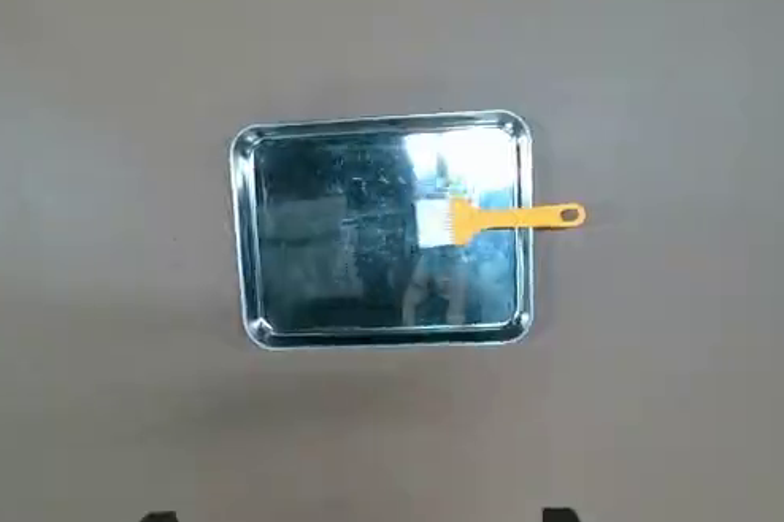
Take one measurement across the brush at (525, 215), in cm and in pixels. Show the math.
True size ≈ 14.6 cm
Opposite edges: (418, 224), (584, 211)
Size in the image = √((584 - 418)² + (224 - 211)²) = 167 px
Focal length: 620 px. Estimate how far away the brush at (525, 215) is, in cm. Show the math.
Distance from the camera = focal length × true size / size in the image = 620 × 14.6 / 167 = 54.2 cm
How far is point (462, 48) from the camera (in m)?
0.537
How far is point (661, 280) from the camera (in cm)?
55.1
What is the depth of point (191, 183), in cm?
57.5
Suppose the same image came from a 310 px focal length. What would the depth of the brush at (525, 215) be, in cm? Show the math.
Distance from the camera = focal length × true size / size in the image = 310 × 14.6 / 167 = 27.1 cm
